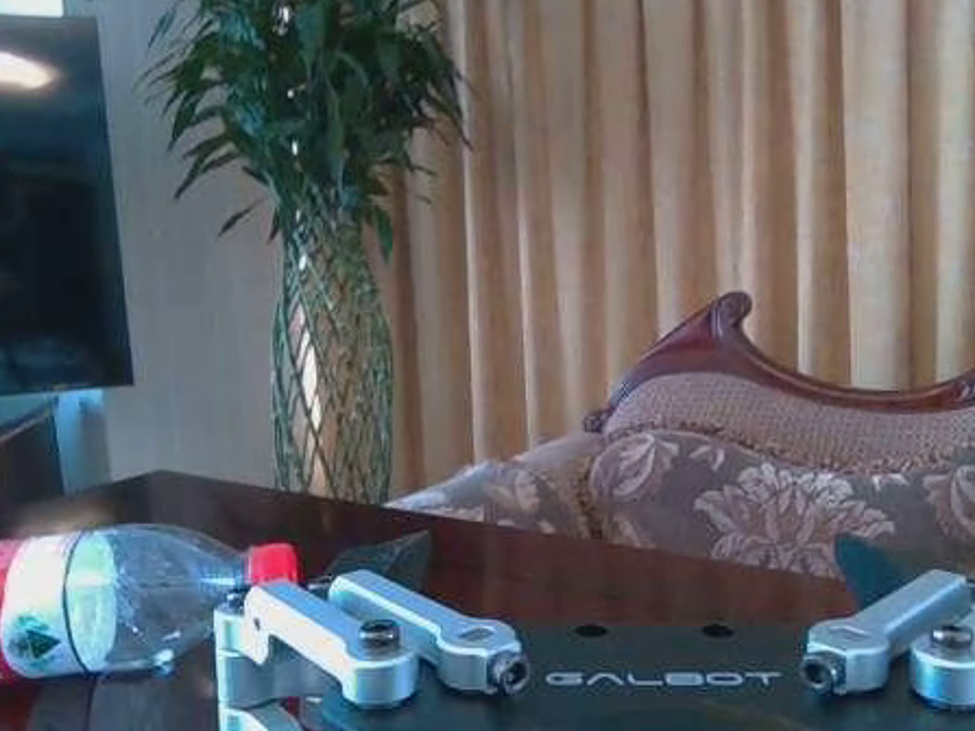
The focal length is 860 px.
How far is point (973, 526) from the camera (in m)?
1.305
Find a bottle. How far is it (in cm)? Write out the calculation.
Position in the image: (105, 598)
Edges: (90, 532), (105, 670)
Apparent span = √((105 - 90)² + (670 - 532)²) = 139 px
Real span ≈ 6.1 cm
Depth = focal length × real span / apparent span = 860 × 6.1 / 139 = 37.7 cm
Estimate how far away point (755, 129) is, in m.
2.155
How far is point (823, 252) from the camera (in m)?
2.131
